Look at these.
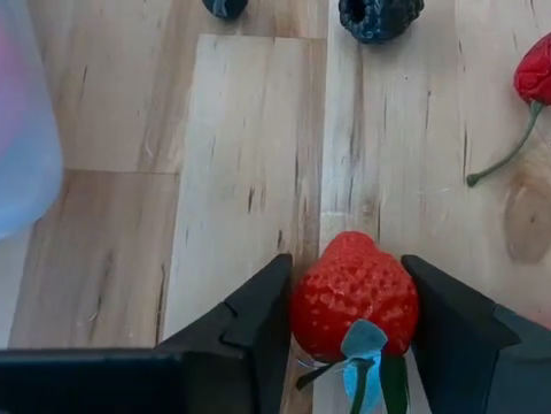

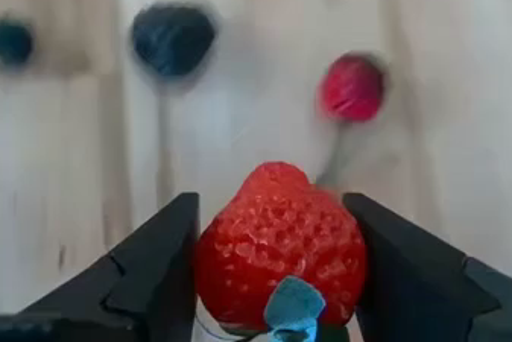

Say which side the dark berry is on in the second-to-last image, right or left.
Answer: right
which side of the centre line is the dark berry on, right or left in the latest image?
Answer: left
